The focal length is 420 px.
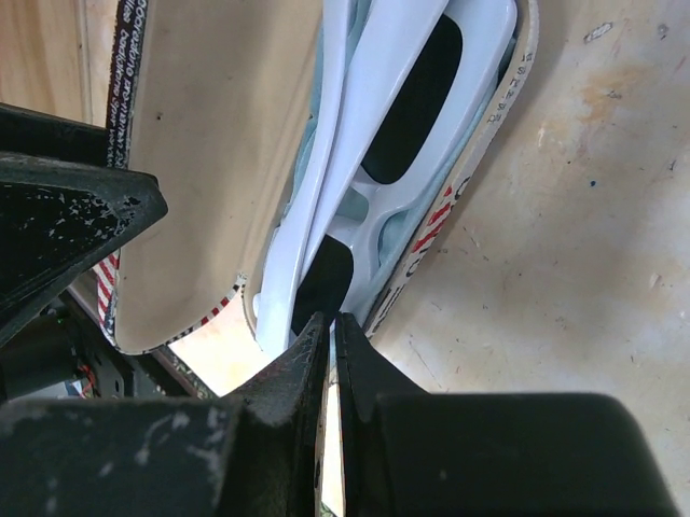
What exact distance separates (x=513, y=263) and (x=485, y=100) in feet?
0.16

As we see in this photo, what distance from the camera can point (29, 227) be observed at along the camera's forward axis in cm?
9.2

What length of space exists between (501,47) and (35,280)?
12.5 cm

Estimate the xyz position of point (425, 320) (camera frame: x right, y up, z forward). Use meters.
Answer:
(0.029, -0.021, 0.152)

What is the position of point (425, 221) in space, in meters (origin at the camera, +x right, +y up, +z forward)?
(0.024, 0.012, 0.126)

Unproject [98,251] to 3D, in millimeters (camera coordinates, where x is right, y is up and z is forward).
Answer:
(-62, 3, 105)

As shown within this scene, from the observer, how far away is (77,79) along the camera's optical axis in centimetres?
27.7

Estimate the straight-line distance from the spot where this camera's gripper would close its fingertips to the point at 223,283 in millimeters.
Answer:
55

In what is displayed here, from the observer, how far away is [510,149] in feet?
0.40

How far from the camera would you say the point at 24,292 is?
0.10 m

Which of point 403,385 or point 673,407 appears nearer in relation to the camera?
point 403,385

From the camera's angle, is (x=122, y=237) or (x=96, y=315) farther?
(x=96, y=315)

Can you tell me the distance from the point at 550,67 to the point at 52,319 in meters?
0.42

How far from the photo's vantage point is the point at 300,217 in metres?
0.13

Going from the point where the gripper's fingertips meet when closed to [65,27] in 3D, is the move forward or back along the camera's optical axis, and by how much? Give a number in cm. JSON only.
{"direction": "forward", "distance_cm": 11.1}

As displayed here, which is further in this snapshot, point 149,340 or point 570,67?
point 149,340

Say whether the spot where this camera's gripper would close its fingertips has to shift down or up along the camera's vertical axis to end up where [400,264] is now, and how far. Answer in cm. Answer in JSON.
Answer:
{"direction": "up", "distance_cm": 1.9}

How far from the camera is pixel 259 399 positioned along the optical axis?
0.07 metres

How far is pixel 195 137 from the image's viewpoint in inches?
5.06

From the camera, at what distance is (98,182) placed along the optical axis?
0.10 m

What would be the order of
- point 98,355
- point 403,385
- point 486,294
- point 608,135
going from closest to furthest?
point 403,385 < point 608,135 < point 486,294 < point 98,355

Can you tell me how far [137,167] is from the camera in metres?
0.11

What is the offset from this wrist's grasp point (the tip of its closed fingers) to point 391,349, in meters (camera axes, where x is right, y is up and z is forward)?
(0.022, -0.014, 0.016)

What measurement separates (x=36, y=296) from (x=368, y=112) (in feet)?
0.30

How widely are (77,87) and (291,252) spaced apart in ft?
0.80

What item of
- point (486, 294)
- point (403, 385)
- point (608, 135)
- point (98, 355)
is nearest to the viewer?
point (403, 385)

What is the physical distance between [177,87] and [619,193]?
0.12 metres
